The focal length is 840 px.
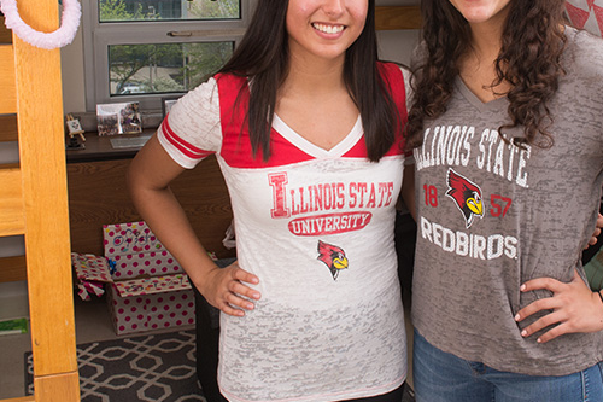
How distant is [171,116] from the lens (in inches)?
58.9

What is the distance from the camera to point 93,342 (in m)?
3.33

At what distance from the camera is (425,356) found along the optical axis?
146 centimetres

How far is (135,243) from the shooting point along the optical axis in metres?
3.47

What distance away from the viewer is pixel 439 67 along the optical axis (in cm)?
139

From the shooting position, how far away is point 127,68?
382cm

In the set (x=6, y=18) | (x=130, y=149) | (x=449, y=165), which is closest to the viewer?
(x=6, y=18)

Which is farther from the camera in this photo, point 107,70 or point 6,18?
point 107,70

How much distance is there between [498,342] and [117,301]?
2257 mm

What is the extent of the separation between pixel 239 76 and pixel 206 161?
7.17 ft

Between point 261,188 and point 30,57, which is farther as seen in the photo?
point 261,188

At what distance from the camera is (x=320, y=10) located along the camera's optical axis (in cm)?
139

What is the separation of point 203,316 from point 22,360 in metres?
0.91

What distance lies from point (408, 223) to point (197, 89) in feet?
6.89

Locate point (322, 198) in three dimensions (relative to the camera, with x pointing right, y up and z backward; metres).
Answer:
(0.03, 0.00, -1.40)

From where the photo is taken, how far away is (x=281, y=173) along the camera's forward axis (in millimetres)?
1398

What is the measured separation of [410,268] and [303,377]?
79.4 inches

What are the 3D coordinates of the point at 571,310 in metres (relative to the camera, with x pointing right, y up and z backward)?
(0.41, -0.17, -1.32)

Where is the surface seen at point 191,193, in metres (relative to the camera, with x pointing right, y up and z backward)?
(-0.47, 0.03, -3.60)

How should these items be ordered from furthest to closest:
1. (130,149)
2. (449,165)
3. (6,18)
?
(130,149), (449,165), (6,18)

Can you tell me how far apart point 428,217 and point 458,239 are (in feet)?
0.23

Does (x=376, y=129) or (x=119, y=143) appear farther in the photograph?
(x=119, y=143)

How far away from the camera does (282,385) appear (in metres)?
1.43
